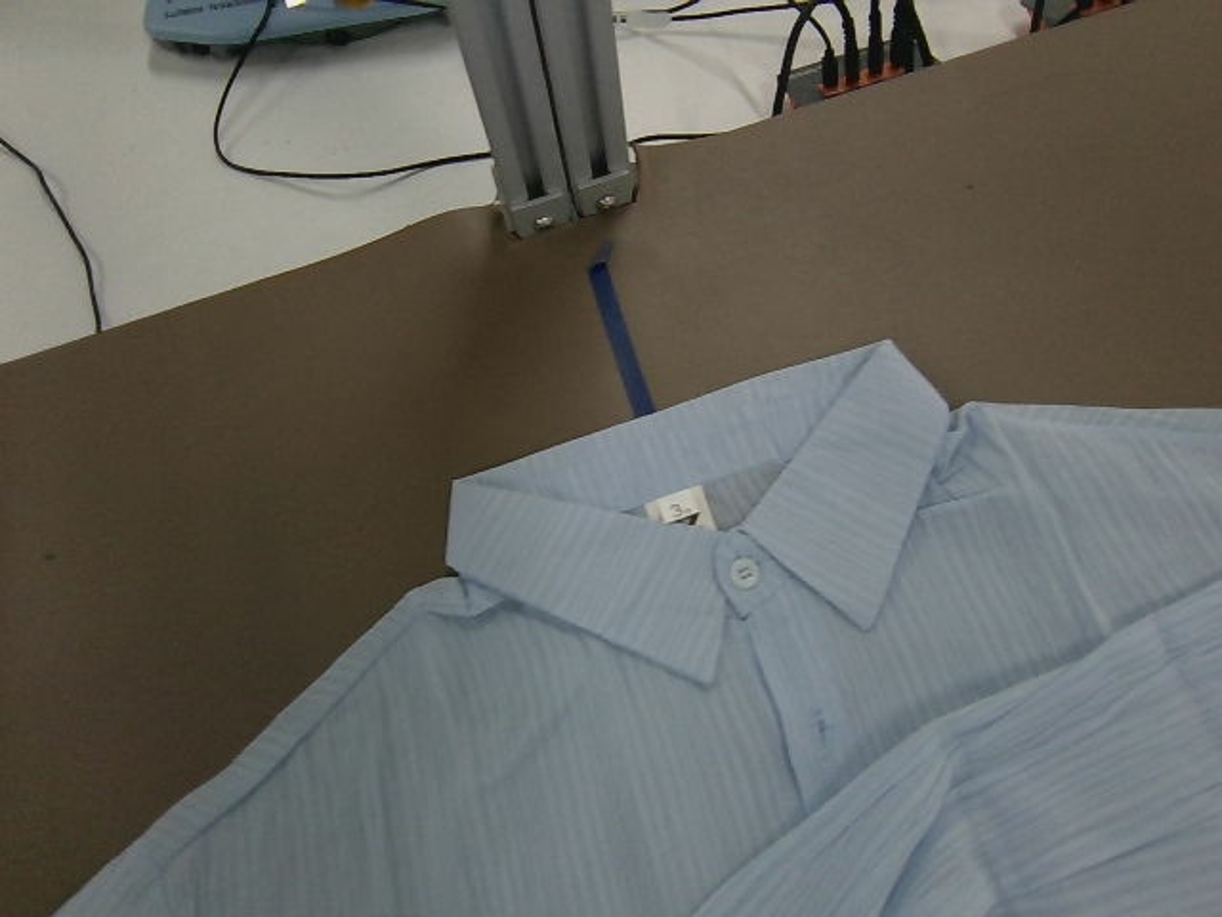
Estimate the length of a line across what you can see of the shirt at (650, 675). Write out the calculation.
Actual span ≈ 18.6 cm
Endpoints: (515, 463), (762, 851)
Apparent span = √((762 − 515)² + (851 − 463)²) = 460 px
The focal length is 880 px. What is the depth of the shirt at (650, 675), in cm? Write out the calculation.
Distance from the camera = focal length × actual span ÷ apparent span = 880 × 18.6 ÷ 460 = 35.6 cm
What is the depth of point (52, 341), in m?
0.584
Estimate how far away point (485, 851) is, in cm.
33.0
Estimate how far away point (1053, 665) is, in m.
0.337
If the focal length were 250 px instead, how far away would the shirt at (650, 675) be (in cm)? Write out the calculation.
Distance from the camera = focal length × actual span ÷ apparent span = 250 × 18.6 ÷ 460 = 10.1 cm
